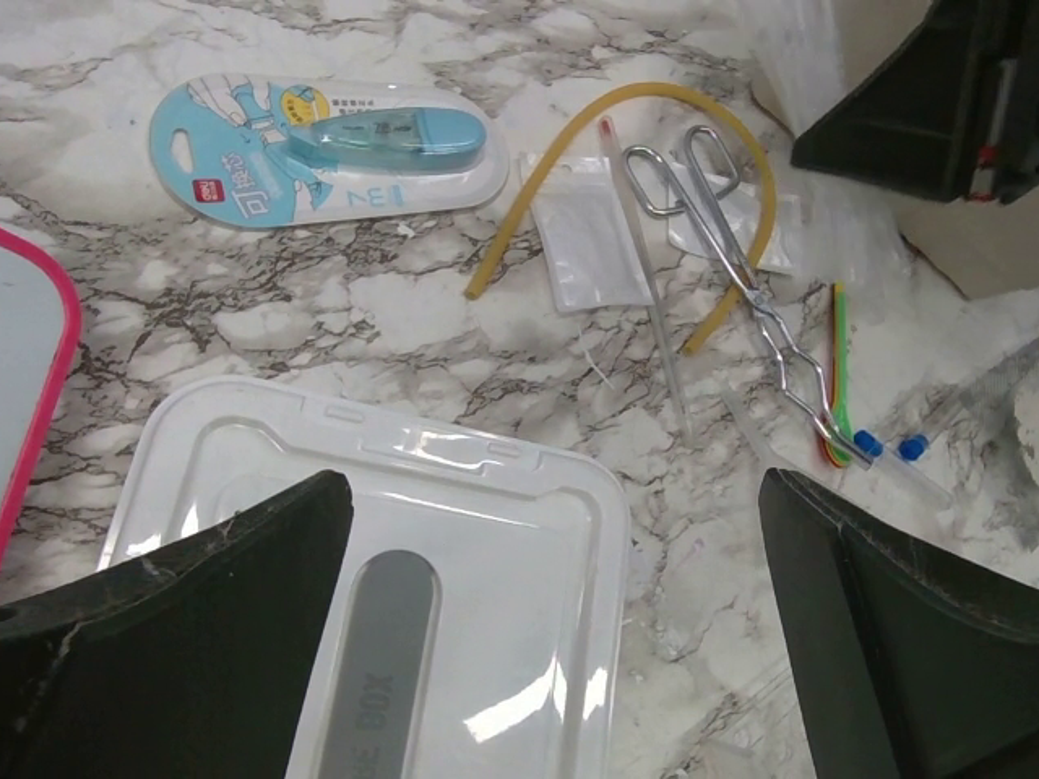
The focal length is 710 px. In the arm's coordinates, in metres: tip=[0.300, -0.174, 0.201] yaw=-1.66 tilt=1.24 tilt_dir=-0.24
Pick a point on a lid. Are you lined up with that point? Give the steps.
Lid: pixel (463, 664)
Spot straight below the gripper: (406, 566)
Gap right in the image ≈ 0.028 m
Gap up in the image ≈ -0.039 m
Image right, in the arm's axes = (cos(yaw), sin(yaw)) = (cos(-1.66), sin(-1.66)) = (-0.089, -0.996)
Image up, in the arm's axes = (-sin(yaw), cos(yaw)) = (0.996, -0.089)
Move = gap right × image right + gap up × image up = 0.028 × (-0.089, -0.996) + (-0.039) × (0.996, -0.089) = (-0.041, -0.024) m
New position = tip + move = (0.300, -0.174) + (-0.041, -0.024) = (0.259, -0.198) m
Distance to move = √((-0.041)² + (-0.024)²) = 0.048 m
Lined up (within 0.02 m)? 0.048 ≥ 0.02, so no
